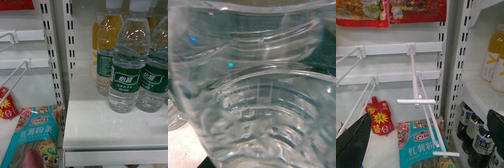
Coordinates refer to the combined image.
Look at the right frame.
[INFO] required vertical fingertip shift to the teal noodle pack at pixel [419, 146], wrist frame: 0.365 meters down
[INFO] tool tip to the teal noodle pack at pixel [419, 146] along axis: 0.247 meters
